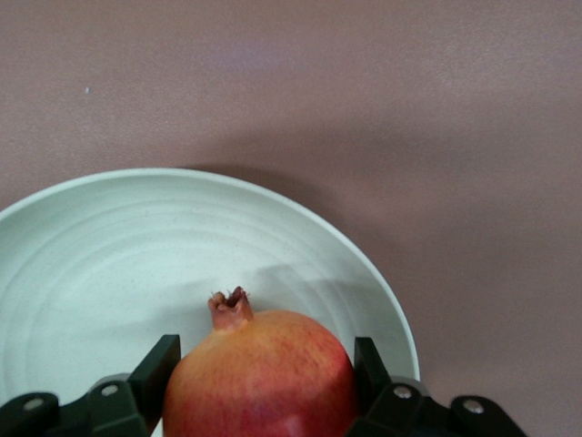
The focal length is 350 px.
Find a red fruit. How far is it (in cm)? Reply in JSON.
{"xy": [271, 373], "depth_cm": 11.1}
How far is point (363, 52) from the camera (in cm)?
15.8
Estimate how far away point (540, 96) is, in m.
0.17
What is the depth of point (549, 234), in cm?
18.2
